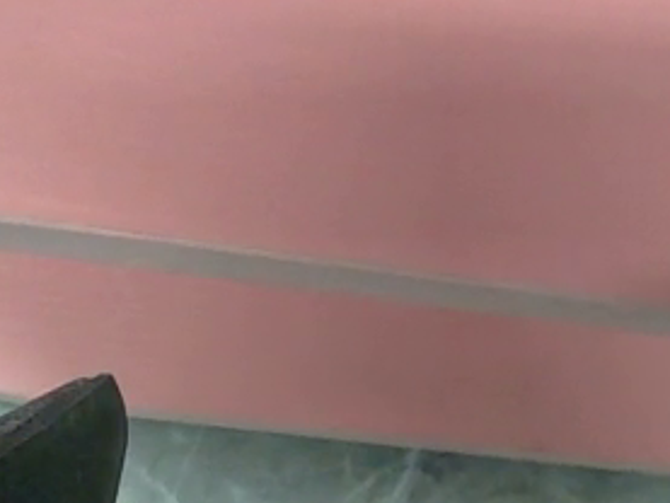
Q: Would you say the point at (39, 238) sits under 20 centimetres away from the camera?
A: yep
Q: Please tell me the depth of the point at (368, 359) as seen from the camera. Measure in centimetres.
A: 31.5 centimetres
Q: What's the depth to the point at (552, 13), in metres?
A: 0.165 metres
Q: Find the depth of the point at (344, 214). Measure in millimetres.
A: 151 millimetres
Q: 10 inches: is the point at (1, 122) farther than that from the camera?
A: nope
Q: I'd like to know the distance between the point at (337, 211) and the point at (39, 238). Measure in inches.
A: 1.6 inches
